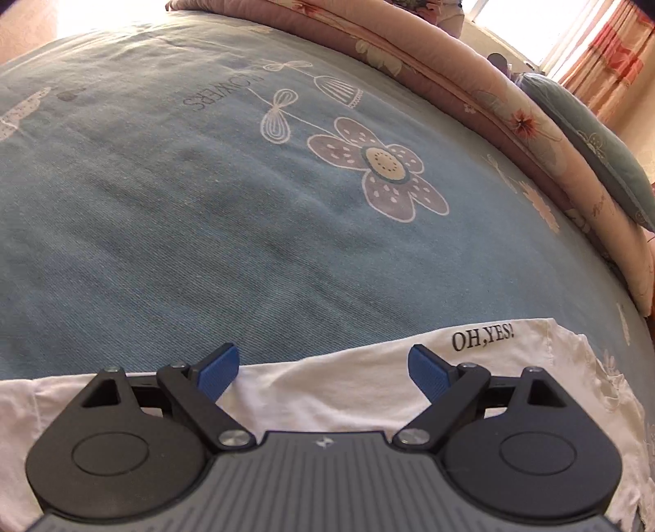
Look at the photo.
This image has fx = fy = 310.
distance camera to the surface at (x=453, y=206) ... 0.34 meters
distance camera to the surface at (x=286, y=332) ... 0.18 meters
distance camera to the surface at (x=274, y=429) ... 0.14 meters
distance camera to the surface at (x=67, y=228) ... 0.15 meters
distance camera to the surface at (x=134, y=76) ... 0.27 meters
distance camera to the surface at (x=546, y=98) ... 0.58 meters
